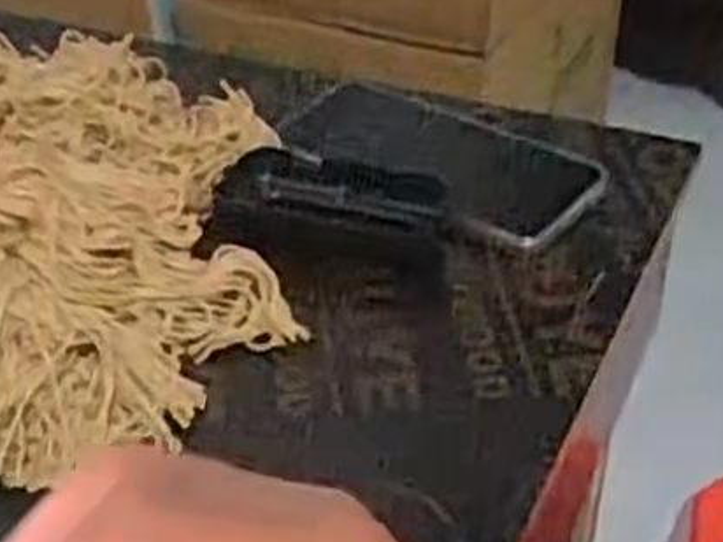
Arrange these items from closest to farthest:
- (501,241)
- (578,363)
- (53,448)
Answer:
1. (53,448)
2. (578,363)
3. (501,241)

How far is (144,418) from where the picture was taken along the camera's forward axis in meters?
0.470

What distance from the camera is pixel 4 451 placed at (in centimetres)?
44.3

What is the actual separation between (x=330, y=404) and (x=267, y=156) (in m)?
0.155

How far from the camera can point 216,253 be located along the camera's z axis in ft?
1.734

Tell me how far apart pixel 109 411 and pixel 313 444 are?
0.084 metres

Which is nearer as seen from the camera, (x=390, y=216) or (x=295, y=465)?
(x=295, y=465)

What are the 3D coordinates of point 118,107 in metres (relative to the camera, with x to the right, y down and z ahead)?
(-0.123, -0.083, 0.588)

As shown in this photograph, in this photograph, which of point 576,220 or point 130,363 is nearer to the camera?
point 130,363

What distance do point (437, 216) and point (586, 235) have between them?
7.1 centimetres

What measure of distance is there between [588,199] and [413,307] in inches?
4.72

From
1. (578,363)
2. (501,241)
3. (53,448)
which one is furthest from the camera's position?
(501,241)

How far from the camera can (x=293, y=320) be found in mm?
523

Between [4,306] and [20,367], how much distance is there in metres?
0.028

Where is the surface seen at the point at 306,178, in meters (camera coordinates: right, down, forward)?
(-0.028, -0.046, 0.591)

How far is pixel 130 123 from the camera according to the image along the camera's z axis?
1.911 ft

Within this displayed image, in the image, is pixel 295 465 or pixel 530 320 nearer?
pixel 295 465

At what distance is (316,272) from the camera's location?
1.792 feet

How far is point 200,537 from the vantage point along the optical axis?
220 millimetres

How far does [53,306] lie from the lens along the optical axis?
0.477 meters

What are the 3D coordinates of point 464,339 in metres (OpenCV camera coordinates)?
(0.044, 0.030, 0.519)

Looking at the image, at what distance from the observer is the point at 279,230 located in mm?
561

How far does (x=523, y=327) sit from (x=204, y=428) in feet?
0.488
